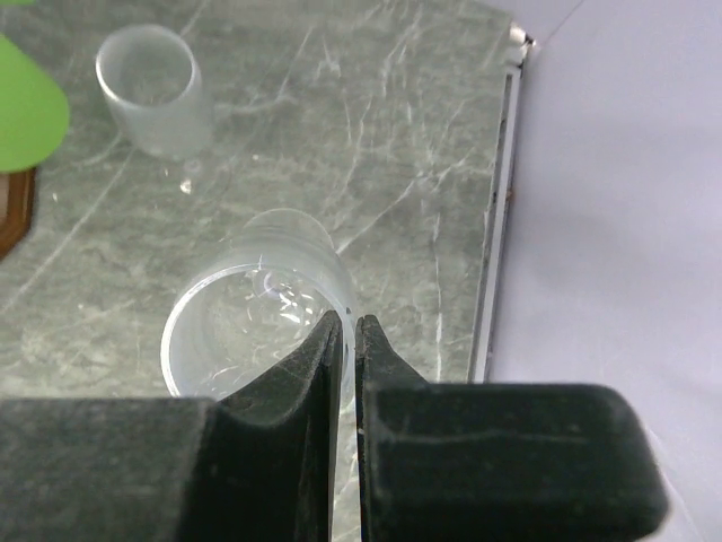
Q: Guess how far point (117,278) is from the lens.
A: 417 millimetres
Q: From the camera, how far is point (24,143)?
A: 293 millimetres
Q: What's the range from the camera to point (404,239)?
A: 483 millimetres
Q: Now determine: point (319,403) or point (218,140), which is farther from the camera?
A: Point (218,140)
